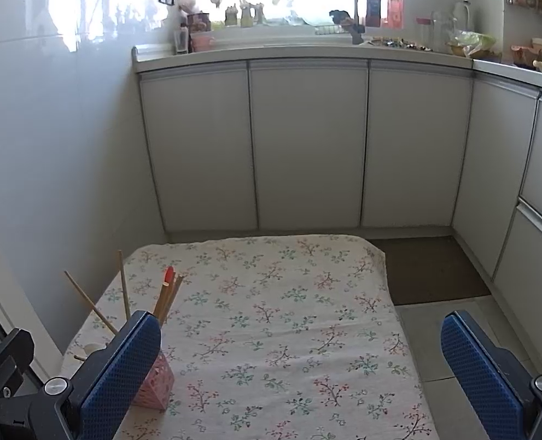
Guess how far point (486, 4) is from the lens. Around 1.10 metres.
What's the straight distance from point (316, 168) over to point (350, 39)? Roughly 0.65 metres in a straight line.
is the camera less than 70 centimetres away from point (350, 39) No
